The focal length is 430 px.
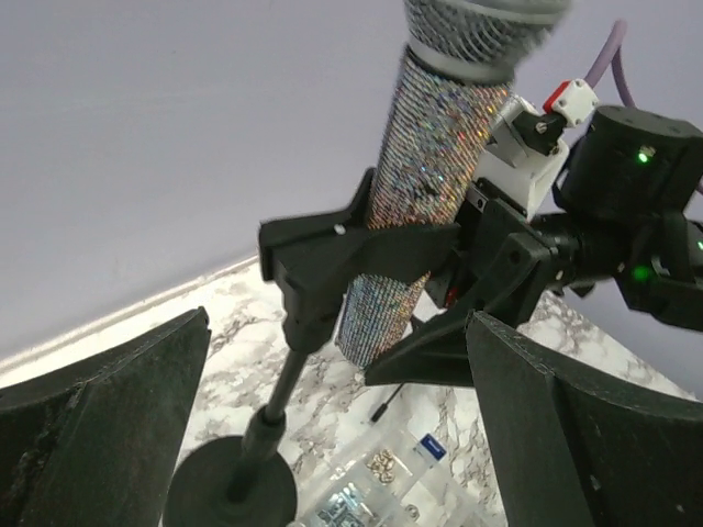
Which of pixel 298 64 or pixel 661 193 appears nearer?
pixel 661 193

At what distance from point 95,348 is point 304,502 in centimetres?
25.0

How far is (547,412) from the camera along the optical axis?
8.8cm

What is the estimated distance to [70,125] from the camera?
30.1 cm

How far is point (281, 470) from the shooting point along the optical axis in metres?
0.386

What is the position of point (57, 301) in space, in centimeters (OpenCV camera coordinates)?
(-27.5, 3.0, 39.4)

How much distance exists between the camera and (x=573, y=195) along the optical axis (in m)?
0.234

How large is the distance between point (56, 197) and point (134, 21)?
14.5cm

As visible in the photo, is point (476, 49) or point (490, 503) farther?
point (490, 503)

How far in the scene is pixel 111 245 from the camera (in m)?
0.404

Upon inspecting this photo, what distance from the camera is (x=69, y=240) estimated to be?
1.200 feet

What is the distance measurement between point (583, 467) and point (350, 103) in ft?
1.792

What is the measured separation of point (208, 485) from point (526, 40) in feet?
1.230

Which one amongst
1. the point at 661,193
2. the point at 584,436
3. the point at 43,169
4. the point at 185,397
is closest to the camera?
the point at 584,436

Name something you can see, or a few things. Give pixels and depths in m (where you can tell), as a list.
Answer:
- clip (330, 253): 0.177 m
- microphone (423, 198): 0.176 m
- stand pole (280, 384)

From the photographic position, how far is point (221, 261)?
1.833 feet

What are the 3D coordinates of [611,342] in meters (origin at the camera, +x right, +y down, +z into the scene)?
(0.468, 0.134, 0.778)

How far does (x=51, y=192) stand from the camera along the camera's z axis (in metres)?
0.324
